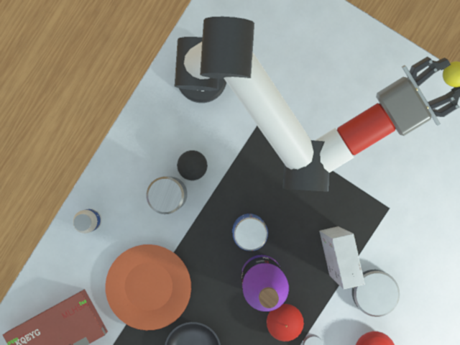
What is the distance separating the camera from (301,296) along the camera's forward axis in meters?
1.579

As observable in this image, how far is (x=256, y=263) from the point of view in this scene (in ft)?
4.764

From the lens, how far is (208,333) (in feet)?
5.145

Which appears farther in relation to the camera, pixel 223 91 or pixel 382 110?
pixel 223 91

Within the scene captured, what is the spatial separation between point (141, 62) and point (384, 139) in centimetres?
102.4

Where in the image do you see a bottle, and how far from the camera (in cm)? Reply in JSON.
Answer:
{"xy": [87, 221], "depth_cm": 148.7}

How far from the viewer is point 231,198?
5.182 feet

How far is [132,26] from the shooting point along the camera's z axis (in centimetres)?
241.1

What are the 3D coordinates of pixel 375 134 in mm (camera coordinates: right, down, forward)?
(227, -59, 1308)

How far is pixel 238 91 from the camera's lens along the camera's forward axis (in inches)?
48.00

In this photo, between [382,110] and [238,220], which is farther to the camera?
[238,220]

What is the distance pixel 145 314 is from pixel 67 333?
146 millimetres

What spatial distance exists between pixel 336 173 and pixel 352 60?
215 mm

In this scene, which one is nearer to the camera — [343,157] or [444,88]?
[343,157]

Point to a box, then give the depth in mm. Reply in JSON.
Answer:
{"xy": [342, 257], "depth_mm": 1385}

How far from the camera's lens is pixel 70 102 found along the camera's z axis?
7.906ft

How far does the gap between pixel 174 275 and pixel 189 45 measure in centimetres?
45.5

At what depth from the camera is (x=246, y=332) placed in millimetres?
1579

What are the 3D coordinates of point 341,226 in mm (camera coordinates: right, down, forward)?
(209, 101, 1579)
